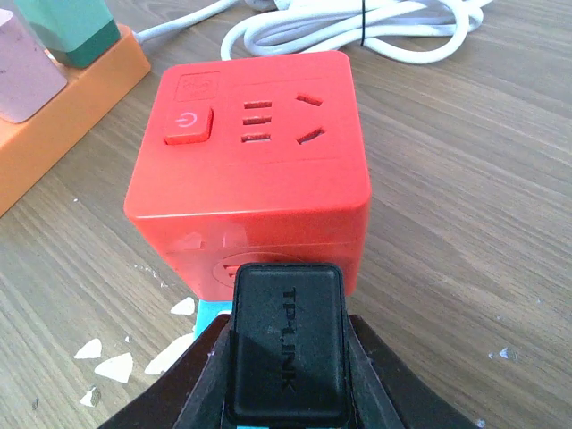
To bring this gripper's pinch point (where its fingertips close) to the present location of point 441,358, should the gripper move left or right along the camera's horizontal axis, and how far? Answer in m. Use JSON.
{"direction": "right", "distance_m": 0.062}

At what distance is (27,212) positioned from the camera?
208 mm

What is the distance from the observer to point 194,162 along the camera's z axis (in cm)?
8.8

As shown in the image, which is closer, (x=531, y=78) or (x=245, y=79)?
(x=245, y=79)

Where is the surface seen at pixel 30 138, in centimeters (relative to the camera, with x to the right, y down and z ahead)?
(-15.3, -4.6, 20.6)

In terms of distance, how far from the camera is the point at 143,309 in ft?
0.552

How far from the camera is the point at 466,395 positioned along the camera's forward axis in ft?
0.441

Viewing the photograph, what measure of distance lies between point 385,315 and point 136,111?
0.209 m

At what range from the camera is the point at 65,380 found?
156 mm

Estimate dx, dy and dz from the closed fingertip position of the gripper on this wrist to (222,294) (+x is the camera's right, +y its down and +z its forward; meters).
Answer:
(-0.023, -0.005, 0.027)

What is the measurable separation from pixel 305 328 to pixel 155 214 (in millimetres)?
44

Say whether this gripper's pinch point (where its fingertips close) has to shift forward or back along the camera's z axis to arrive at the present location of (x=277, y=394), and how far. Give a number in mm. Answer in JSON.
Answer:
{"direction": "back", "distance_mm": 21}

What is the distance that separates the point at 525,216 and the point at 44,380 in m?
0.238

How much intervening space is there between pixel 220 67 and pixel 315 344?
0.085 meters

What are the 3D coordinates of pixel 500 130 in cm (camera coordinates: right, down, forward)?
(12.1, -4.8, 19.6)

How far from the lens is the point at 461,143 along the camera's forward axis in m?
0.195

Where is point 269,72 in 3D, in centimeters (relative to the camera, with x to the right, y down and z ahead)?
(-0.5, -4.2, 10.3)

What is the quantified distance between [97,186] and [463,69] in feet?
0.795

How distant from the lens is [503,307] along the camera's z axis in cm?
14.9

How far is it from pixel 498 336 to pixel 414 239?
0.175ft

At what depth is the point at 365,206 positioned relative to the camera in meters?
0.079

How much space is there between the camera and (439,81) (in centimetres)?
22.1

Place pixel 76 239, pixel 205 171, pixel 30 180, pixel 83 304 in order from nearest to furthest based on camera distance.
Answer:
pixel 205 171 → pixel 83 304 → pixel 76 239 → pixel 30 180

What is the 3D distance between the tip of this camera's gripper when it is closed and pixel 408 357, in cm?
7.4

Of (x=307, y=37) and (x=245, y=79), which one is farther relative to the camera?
(x=307, y=37)

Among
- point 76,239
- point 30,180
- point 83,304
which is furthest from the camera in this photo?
point 30,180
